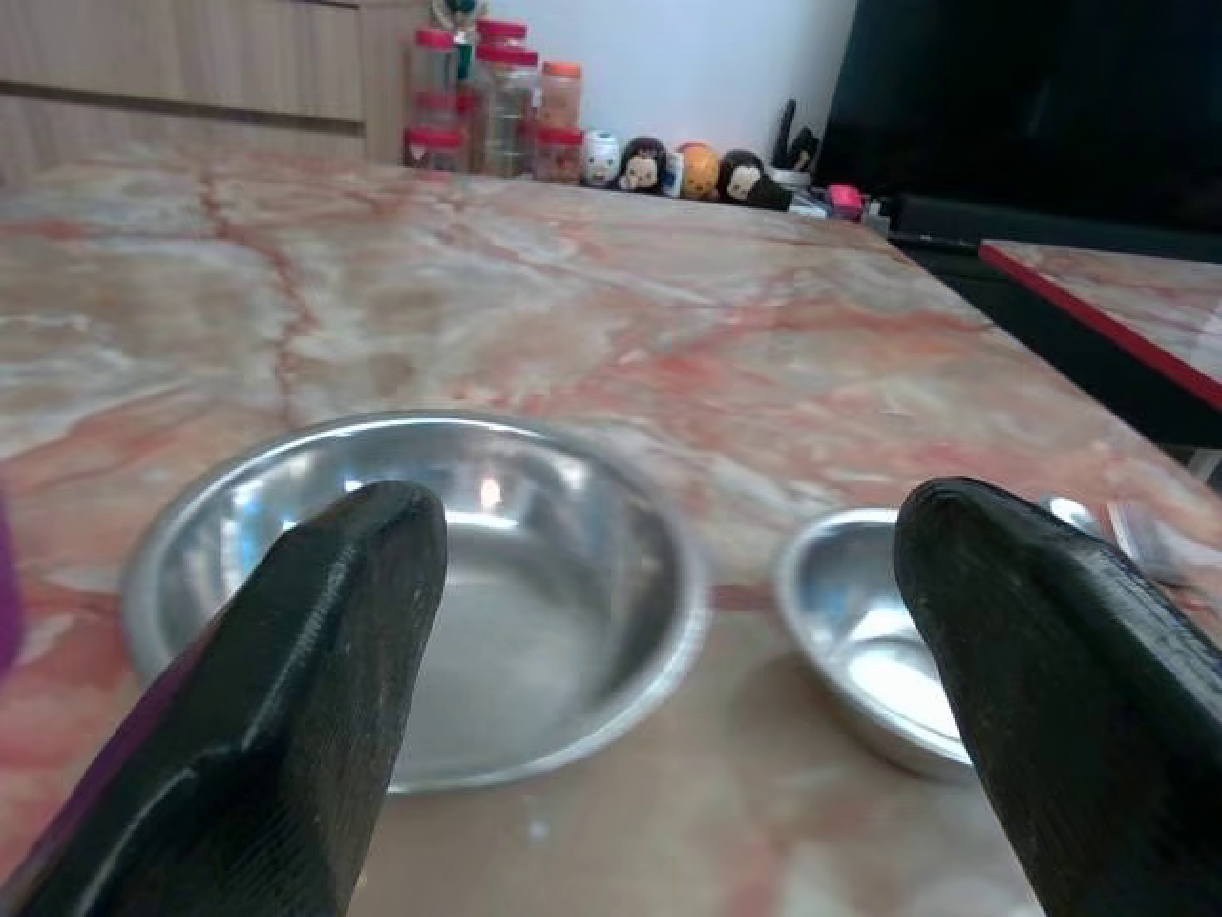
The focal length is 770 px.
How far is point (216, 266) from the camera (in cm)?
55.2
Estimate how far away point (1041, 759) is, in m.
0.072
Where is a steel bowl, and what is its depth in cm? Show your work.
Location: (846, 616)
Opposite edges: (825, 515), (898, 763)
Span in pixels = √((898 - 825)² + (763 - 515)²) = 259 px
Real span ≈ 9.0 cm
Distance from the camera = focal length · real span / span in pixels = 770 · 9.0 / 259 = 26.8 cm
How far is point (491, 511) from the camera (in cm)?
30.4
